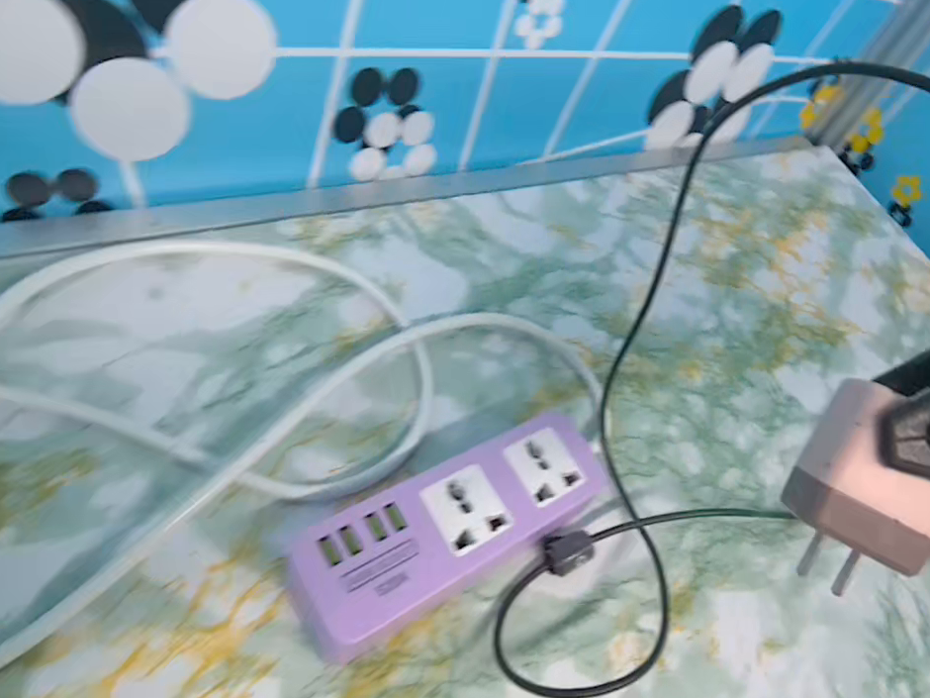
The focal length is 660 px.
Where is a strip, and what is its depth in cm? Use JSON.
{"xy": [435, 530], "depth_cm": 30.9}
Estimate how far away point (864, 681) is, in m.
0.38
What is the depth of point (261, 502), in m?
0.31
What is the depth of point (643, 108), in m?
0.59
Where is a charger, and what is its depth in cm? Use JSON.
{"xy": [869, 497], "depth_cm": 20.2}
